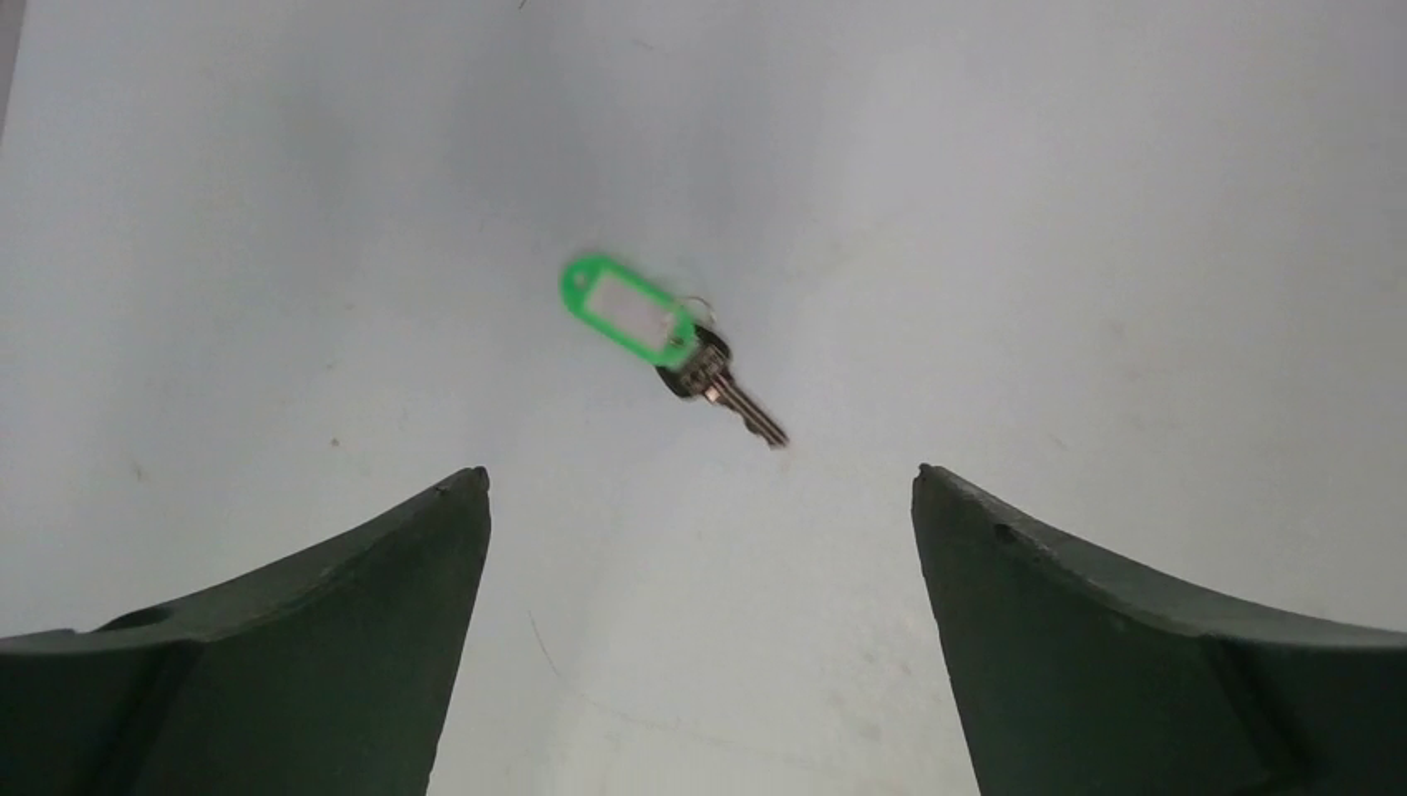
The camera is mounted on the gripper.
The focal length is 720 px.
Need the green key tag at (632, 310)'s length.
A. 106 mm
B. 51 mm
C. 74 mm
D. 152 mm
B
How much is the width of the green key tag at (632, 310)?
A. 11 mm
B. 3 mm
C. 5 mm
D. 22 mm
D
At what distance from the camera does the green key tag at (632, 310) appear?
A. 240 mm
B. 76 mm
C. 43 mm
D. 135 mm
A
